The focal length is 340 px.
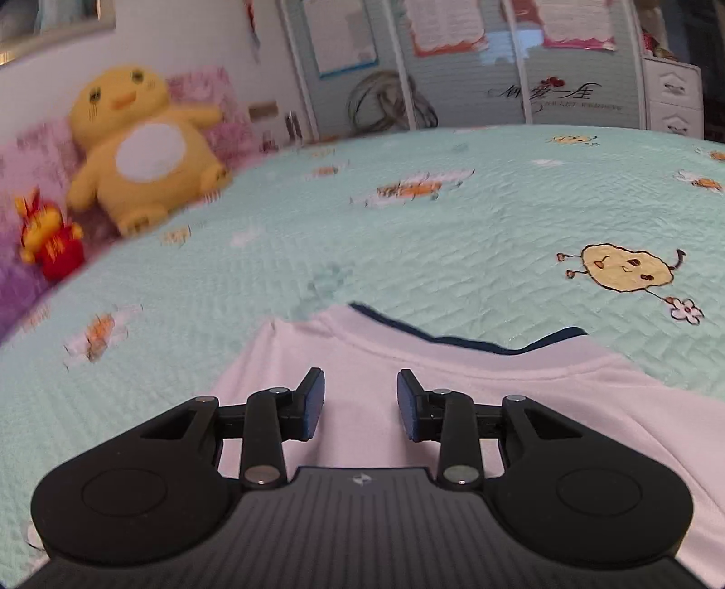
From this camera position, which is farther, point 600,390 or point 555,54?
point 555,54

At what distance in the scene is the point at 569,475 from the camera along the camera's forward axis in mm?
50

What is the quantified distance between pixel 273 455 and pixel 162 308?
0.353m

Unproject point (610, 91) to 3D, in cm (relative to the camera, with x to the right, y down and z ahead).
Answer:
(123.5, -102.8, 112.4)

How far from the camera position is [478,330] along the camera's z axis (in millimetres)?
203

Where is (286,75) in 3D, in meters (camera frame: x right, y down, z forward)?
(-0.488, -1.376, 1.748)

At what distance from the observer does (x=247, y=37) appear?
1400 mm

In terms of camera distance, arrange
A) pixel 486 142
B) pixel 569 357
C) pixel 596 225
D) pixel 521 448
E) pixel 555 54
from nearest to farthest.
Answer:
pixel 521 448 → pixel 569 357 → pixel 596 225 → pixel 486 142 → pixel 555 54

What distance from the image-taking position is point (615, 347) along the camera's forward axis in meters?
0.158

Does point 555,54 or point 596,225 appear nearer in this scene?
point 596,225

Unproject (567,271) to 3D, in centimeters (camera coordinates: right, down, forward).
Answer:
(15.8, -1.9, 23.0)

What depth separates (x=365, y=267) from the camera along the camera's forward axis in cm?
30.4

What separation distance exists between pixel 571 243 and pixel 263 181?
2.440 feet

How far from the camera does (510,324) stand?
0.657 feet

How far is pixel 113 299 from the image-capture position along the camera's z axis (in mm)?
407

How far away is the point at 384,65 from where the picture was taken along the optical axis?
159.7cm

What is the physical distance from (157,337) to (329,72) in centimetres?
202.1

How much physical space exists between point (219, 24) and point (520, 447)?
2008mm

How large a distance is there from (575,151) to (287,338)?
24.09 inches

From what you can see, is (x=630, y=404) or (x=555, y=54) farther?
(x=555, y=54)

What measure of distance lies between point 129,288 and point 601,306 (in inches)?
22.55

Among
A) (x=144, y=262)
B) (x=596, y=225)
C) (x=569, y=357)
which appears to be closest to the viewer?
(x=569, y=357)

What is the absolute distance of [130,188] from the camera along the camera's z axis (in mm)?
727
